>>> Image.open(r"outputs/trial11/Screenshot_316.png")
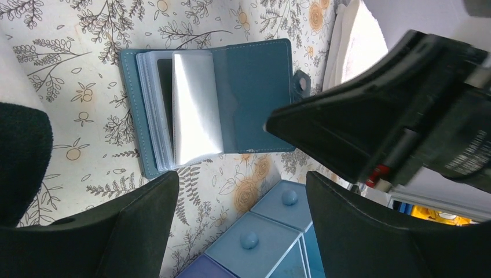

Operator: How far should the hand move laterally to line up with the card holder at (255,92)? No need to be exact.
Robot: 1 cm to the right
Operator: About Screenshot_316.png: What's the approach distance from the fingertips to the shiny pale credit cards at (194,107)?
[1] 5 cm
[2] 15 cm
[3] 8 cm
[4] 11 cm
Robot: [3]
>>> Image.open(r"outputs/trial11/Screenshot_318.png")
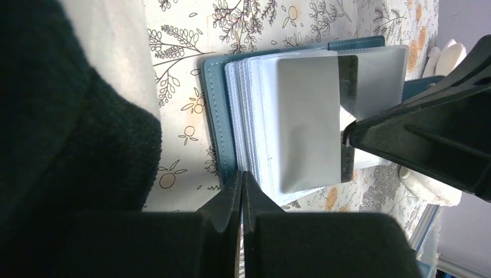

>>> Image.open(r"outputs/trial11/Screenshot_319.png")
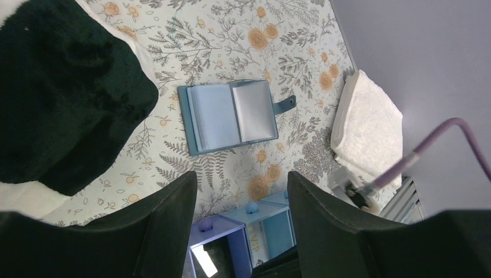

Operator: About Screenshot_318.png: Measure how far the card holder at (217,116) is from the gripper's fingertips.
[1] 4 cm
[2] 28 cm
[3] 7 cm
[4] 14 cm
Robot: [1]
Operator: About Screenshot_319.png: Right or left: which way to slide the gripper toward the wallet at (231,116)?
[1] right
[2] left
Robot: [2]
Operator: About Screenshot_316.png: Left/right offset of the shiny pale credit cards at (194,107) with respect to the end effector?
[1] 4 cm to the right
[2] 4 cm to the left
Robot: [2]
